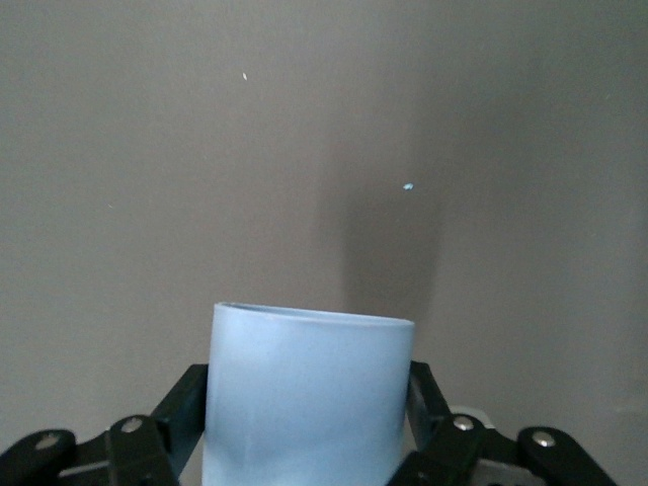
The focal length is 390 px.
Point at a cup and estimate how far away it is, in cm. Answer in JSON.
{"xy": [307, 385], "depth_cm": 11.3}
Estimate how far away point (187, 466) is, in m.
0.320
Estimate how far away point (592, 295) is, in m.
0.329
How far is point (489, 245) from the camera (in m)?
0.325
